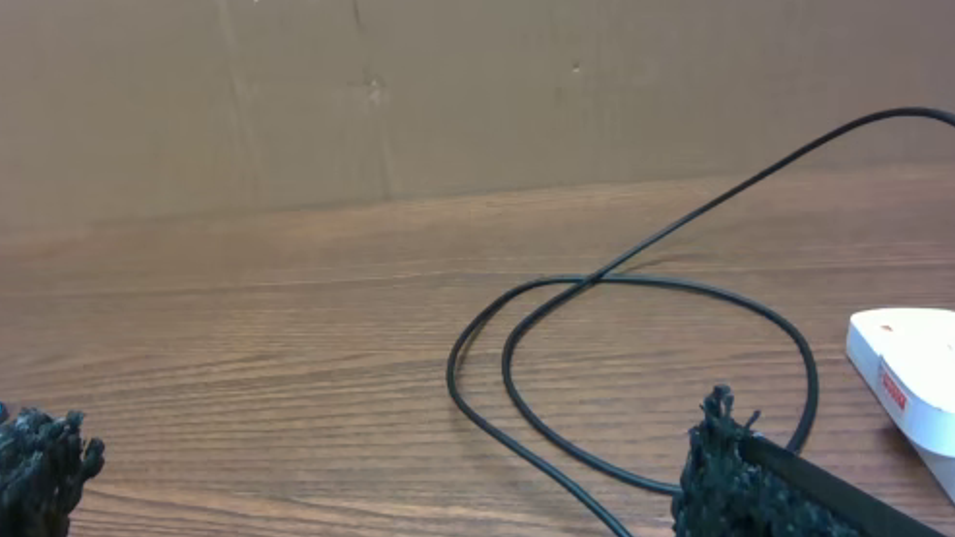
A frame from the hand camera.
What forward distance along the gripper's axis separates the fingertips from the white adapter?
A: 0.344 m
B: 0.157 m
B
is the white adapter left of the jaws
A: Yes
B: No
B
